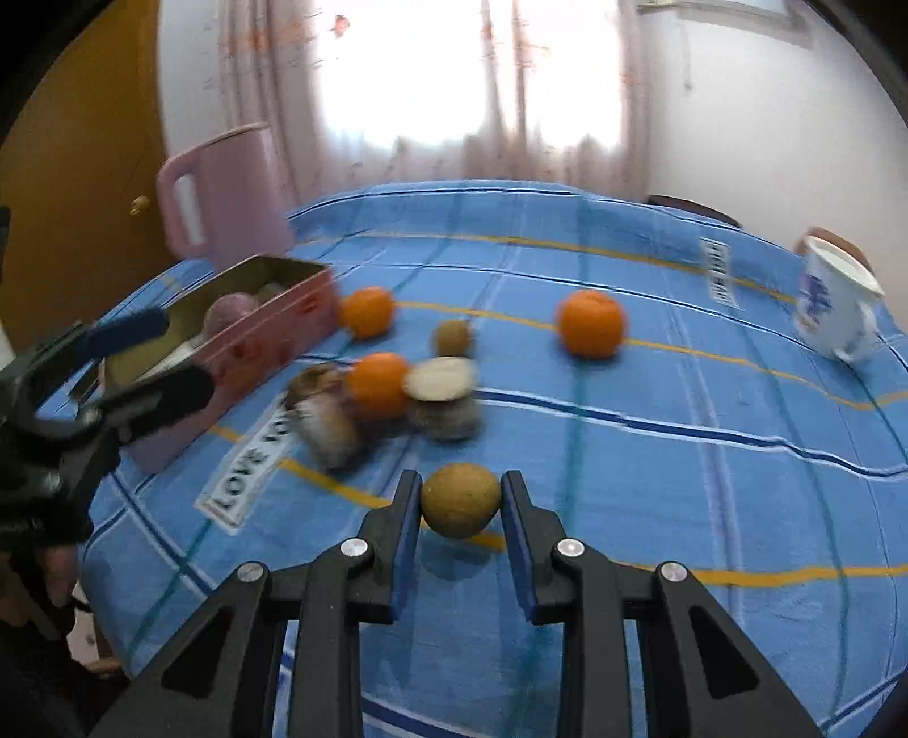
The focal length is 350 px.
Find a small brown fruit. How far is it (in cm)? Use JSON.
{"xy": [452, 336], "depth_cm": 20.4}
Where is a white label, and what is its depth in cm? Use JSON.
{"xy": [228, 495], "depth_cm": 14.4}
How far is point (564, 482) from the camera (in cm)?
14.3
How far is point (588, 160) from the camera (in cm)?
155.2
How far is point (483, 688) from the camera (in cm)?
8.2
